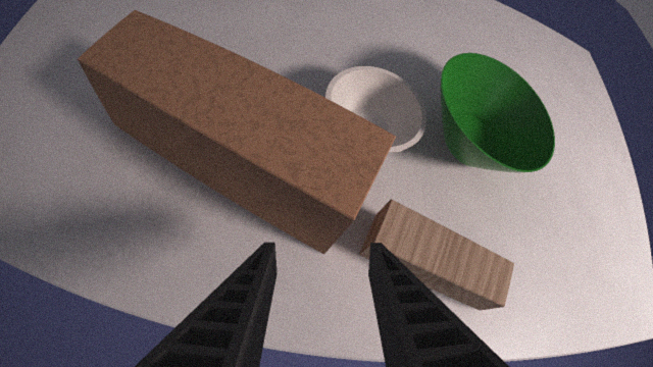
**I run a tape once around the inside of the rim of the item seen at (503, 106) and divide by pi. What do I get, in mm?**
119mm

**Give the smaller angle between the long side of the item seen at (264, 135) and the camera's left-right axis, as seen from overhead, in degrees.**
28 deg

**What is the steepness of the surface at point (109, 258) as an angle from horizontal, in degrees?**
0 deg

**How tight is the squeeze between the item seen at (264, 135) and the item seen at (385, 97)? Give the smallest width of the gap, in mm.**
14mm

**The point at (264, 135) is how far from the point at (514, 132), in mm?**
247mm

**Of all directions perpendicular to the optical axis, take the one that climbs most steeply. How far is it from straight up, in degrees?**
64 deg

